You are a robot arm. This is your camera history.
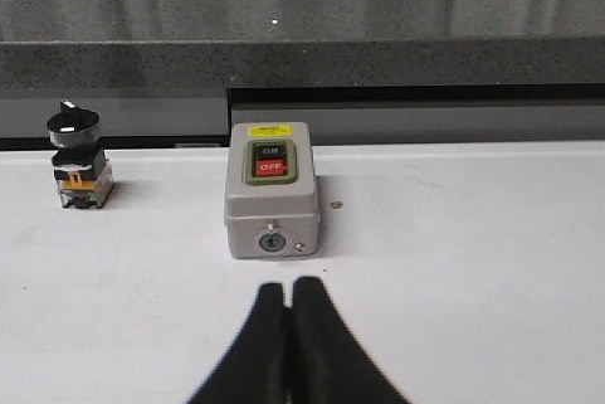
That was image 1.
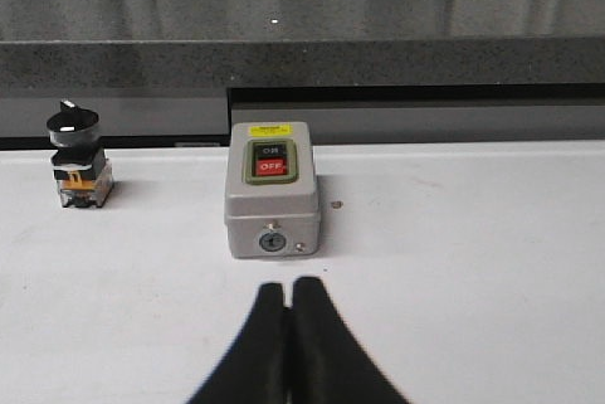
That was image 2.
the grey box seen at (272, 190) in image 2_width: 5.7 cm
